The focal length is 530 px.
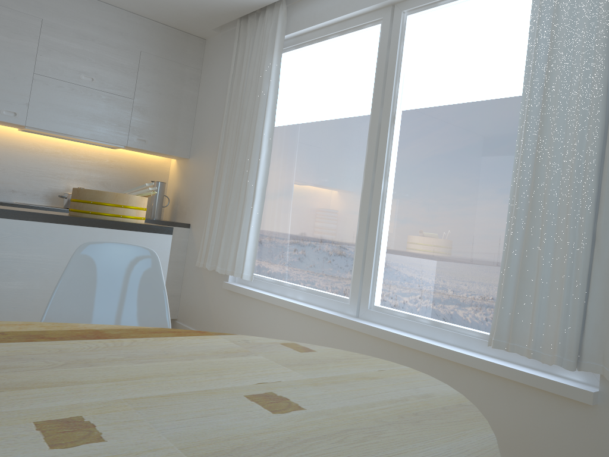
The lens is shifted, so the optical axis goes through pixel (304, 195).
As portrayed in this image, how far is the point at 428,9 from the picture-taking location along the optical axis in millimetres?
3050

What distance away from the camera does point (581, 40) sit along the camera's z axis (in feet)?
7.15

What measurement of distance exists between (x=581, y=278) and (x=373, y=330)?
117cm

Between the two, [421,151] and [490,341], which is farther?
[421,151]

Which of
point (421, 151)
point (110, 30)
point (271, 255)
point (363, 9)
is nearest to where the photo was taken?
point (421, 151)

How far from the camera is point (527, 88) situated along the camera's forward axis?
7.87 feet

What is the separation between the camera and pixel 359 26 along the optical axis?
11.4 ft

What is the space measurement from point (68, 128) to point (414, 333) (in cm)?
316

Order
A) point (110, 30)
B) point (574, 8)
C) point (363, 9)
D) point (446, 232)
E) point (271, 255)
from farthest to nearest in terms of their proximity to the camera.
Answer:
point (110, 30) → point (271, 255) → point (363, 9) → point (446, 232) → point (574, 8)

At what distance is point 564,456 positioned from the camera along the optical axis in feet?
6.83

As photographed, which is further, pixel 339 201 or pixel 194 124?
pixel 194 124

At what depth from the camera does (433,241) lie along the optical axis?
2813 millimetres

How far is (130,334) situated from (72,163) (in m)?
3.85

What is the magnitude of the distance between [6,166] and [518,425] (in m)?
4.14

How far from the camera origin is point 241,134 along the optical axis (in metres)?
4.11

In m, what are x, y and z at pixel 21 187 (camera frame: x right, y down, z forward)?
(-2.37, -0.07, 4.40)

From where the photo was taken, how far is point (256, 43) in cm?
418

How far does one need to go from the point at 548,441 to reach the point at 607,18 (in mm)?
1719

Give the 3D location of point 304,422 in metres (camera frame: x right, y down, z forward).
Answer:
(0.00, 0.35, 0.80)

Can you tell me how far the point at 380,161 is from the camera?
10.3 feet

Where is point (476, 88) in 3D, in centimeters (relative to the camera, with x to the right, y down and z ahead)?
(90, -55, 274)

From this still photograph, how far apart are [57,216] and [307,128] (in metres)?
1.91
